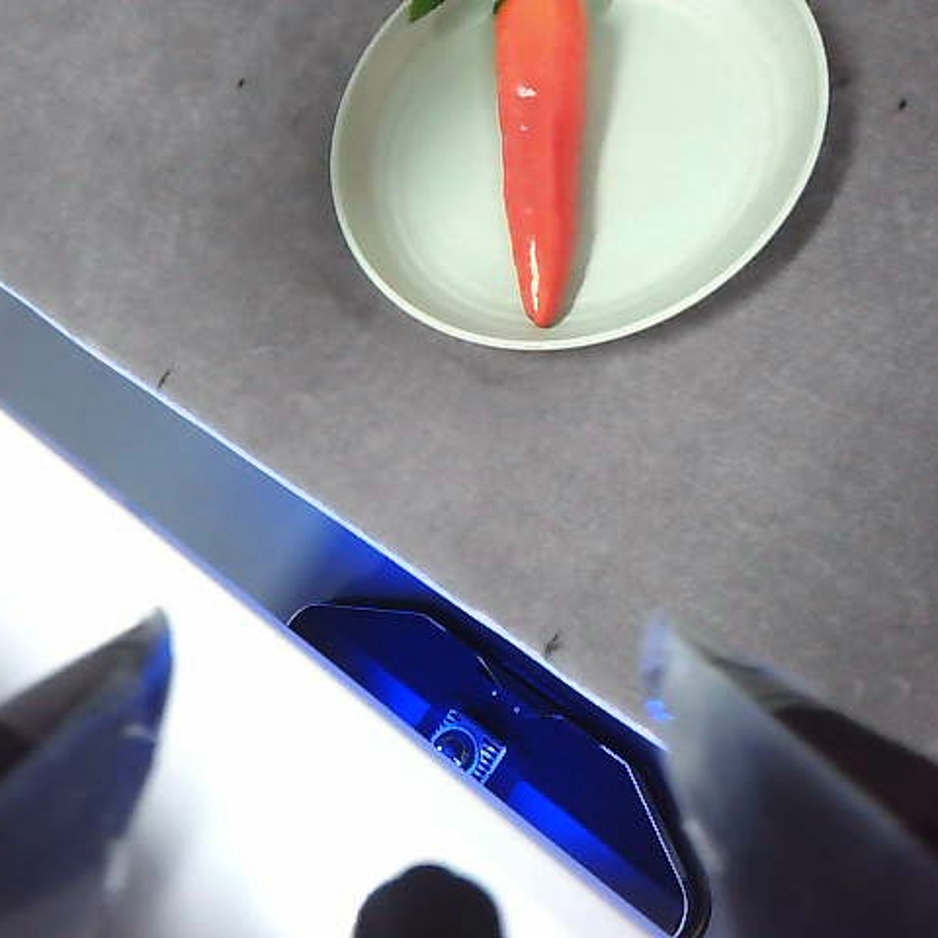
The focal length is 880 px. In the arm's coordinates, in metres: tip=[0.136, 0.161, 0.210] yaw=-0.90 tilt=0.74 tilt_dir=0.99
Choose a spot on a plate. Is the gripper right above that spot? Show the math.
Plate: at (708, 88)
Spot straight below the gripper: (565, 713)
Gap right in the image ≈ 0.071 m
Gap up in the image ≈ 0.244 m
Image right, in the arm's axes = (cos(yaw), sin(yaw)) = (cos(-0.90), sin(-0.90)) = (0.622, -0.783)
Image up, in the arm's axes = (-sin(yaw), cos(yaw)) = (0.783, 0.622)
Move = gap right × image right + gap up × image up = 0.071 × (0.622, -0.783) + 0.244 × (0.783, 0.622) = (0.235, 0.096) m
Goal = tip + move = (0.136, 0.161) + (0.235, 0.096) = (0.371, 0.257) m
Distance to move = √(0.235² + 0.096²) = 0.254 m
Lined up (within 0.02 m)? 0.254 ≥ 0.02, so no
